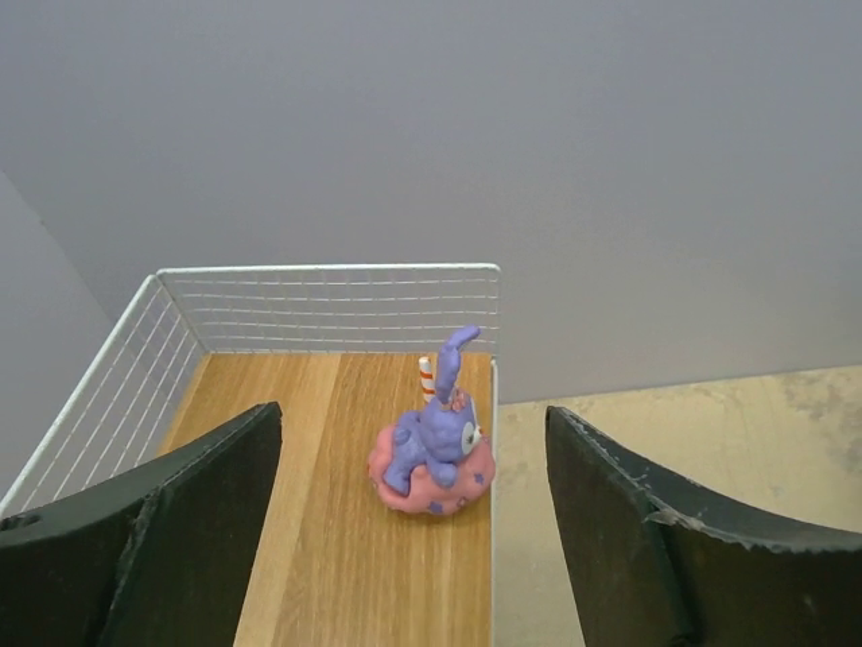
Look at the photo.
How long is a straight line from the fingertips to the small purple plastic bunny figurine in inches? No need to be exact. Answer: 3
